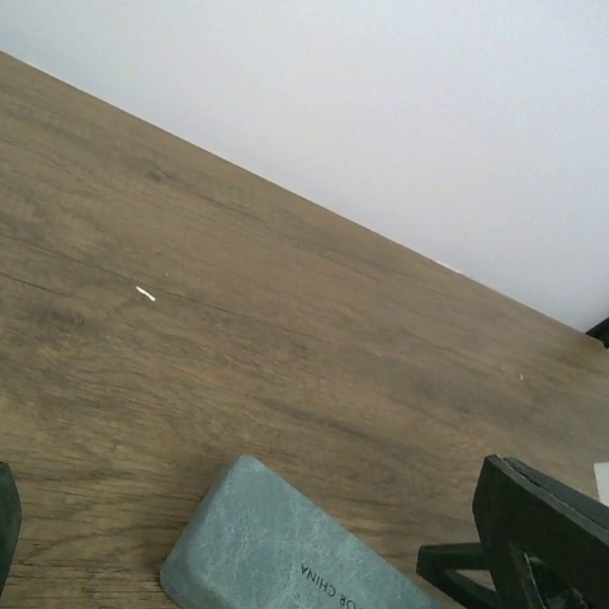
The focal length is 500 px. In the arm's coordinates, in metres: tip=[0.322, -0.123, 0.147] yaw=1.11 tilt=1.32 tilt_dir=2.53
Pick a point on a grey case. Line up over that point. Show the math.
Grey case: pixel (256, 548)
Going straight down, the gripper lands: below the image
Offset right in the image ≈ 0.065 m
Offset up in the image ≈ 0.039 m
Image right, in the arm's axes = (cos(yaw), sin(yaw)) = (cos(1.11), sin(1.11)) = (0.445, 0.896)
Image up, in the arm's axes = (-sin(yaw), cos(yaw)) = (-0.896, 0.445)
Move = offset right · image right + offset up · image up = 0.065 · (0.445, 0.896) + 0.039 · (-0.896, 0.445) = (-0.006, 0.076) m
New position = tip + move = (0.322, -0.123) + (-0.006, 0.076) = (0.316, -0.047) m
Distance to move = √((-0.006)² + 0.076²) = 0.076 m
Lined up before the move (within 0.02 m)? 0.076 ≥ 0.02, so no
